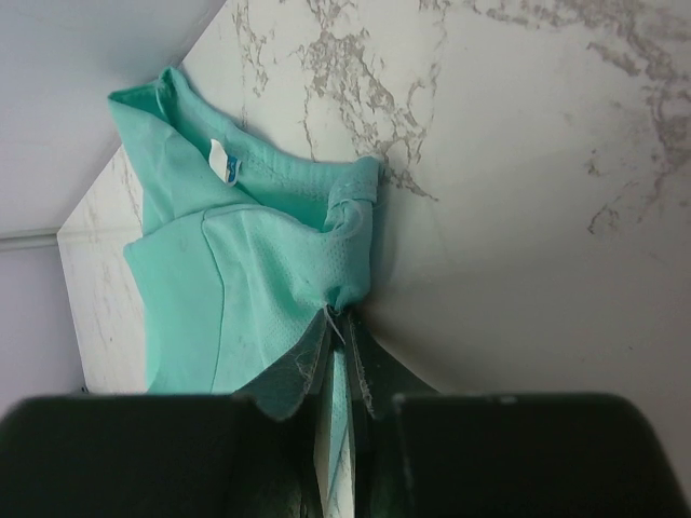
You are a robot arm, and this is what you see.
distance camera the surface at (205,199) 215 mm.
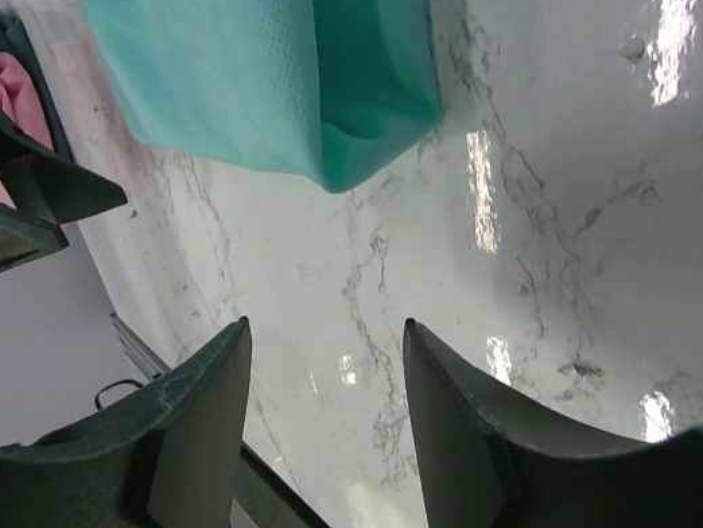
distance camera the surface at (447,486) 96 mm.
